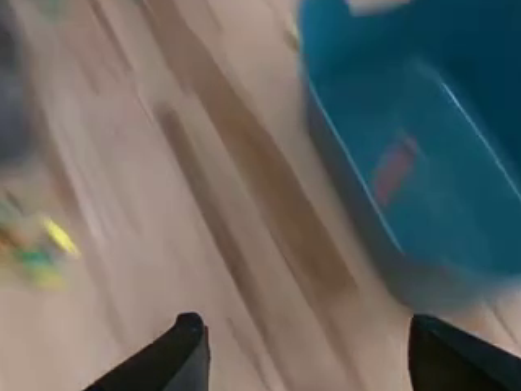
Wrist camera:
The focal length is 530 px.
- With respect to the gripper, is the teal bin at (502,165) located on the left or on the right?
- Right
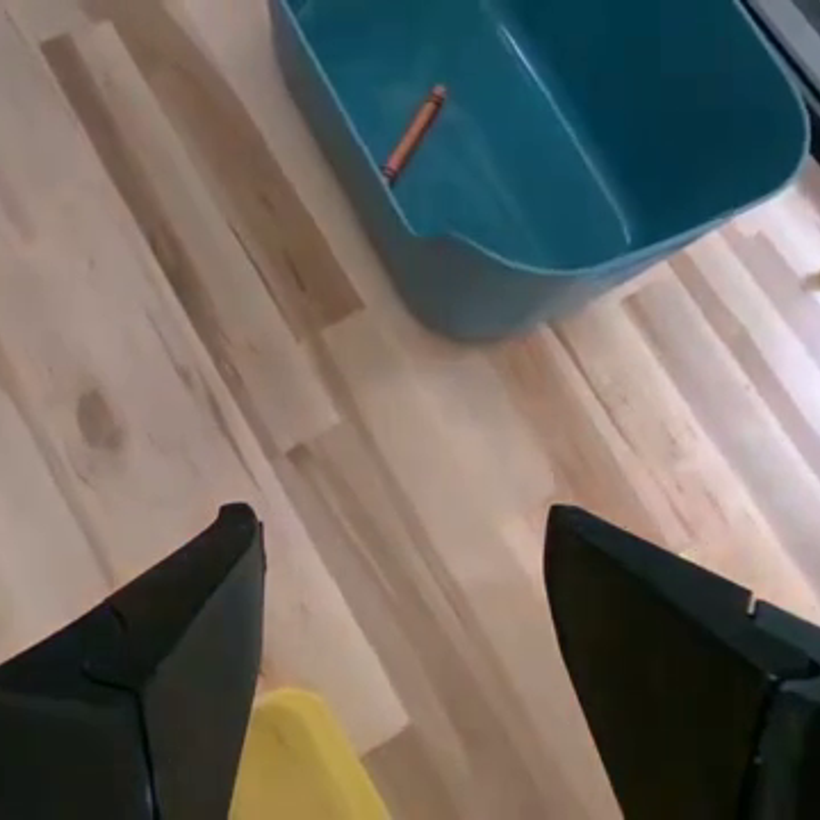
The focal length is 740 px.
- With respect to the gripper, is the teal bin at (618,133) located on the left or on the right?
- Right
